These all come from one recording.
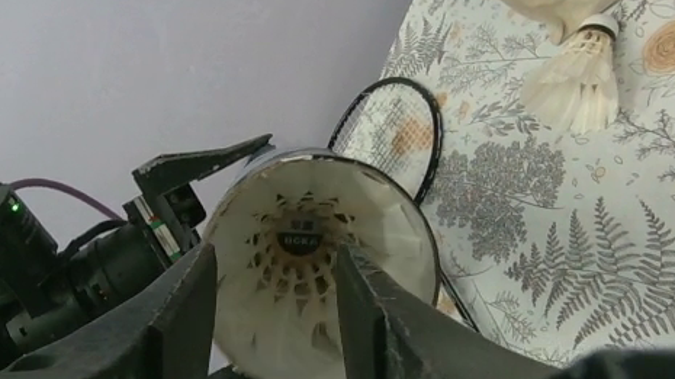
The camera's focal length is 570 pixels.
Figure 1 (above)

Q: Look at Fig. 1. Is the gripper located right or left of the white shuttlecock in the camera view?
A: left
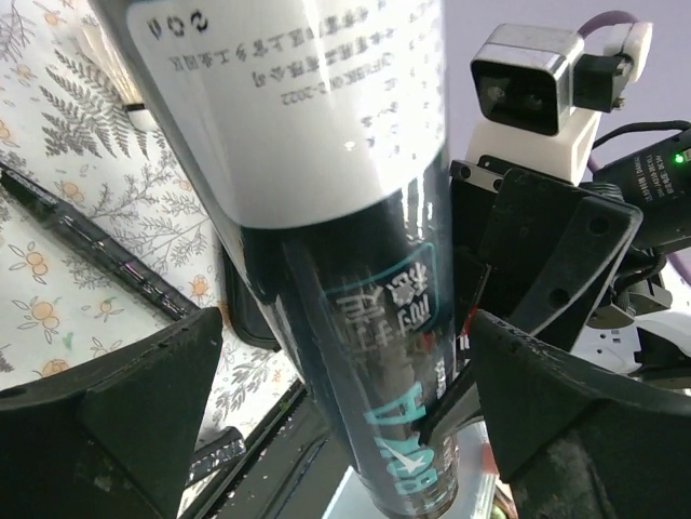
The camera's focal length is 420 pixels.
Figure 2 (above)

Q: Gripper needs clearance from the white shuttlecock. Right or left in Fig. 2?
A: right
